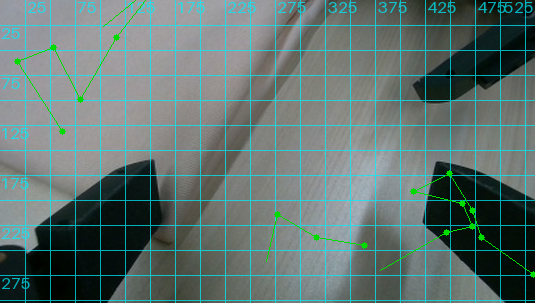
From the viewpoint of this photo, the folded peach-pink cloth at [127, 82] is 0.111m away.
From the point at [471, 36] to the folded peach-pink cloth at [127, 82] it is 0.187m.
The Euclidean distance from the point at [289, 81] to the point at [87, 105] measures 0.086m.
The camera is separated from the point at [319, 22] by 0.152m.
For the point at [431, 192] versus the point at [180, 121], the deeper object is the point at [180, 121].
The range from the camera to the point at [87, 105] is 0.104m.
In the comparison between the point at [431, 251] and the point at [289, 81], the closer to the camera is the point at [431, 251].
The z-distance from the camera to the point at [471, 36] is 0.159m.
